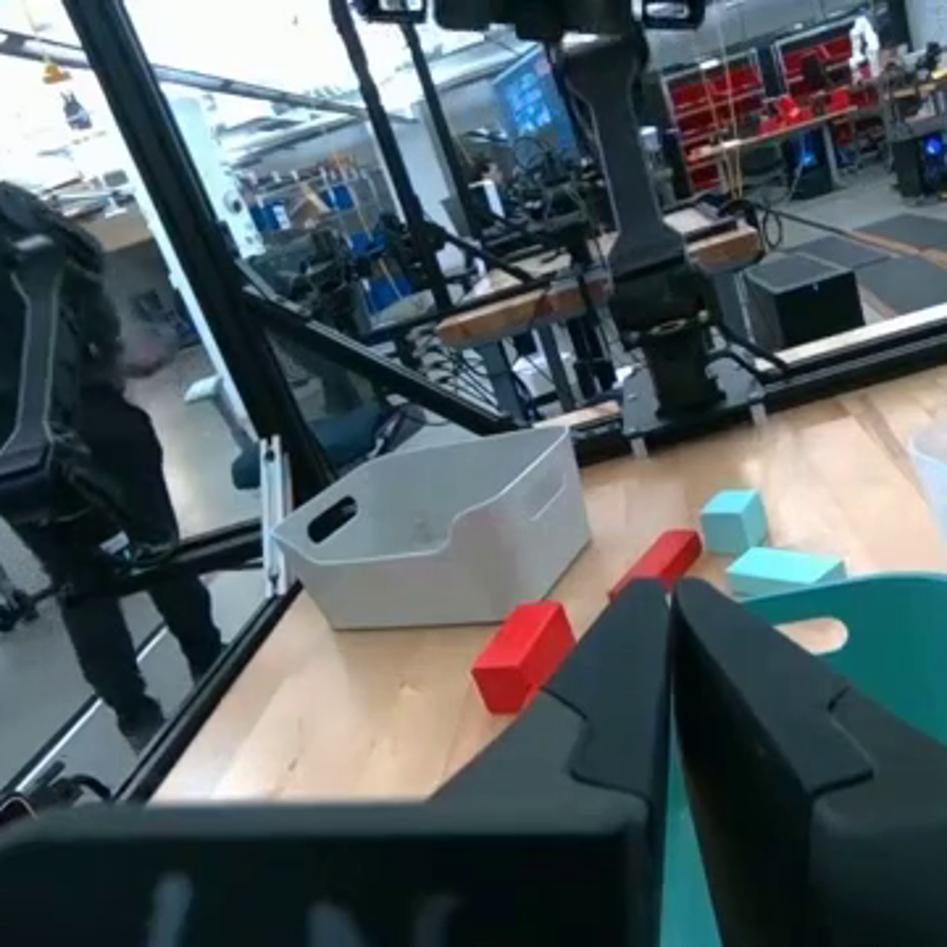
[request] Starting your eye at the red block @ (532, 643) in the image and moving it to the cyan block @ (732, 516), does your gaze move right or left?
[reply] Right
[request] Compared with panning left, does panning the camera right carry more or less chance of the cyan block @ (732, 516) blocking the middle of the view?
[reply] More
